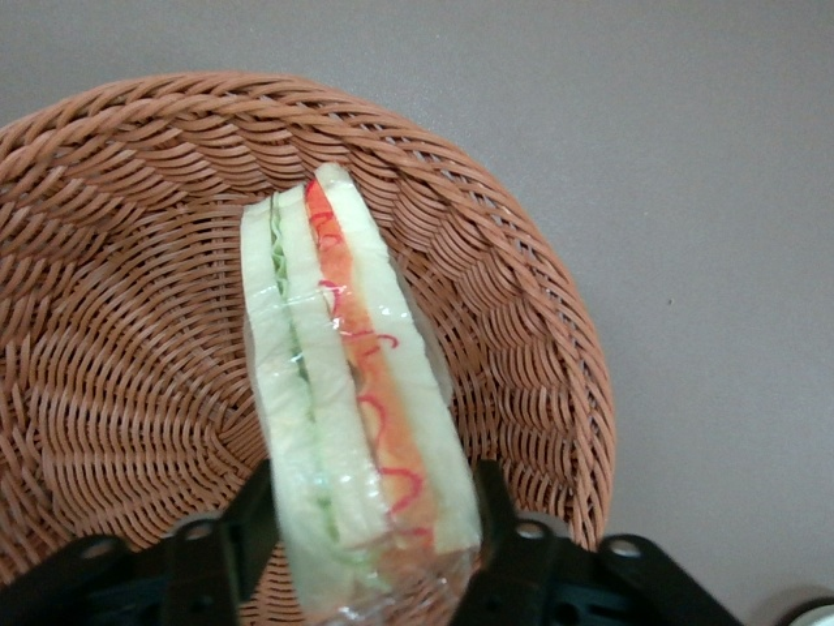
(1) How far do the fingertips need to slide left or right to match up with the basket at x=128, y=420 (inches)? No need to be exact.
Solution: Left by 5 in.
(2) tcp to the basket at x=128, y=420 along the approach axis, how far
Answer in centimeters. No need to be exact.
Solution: 7 cm.
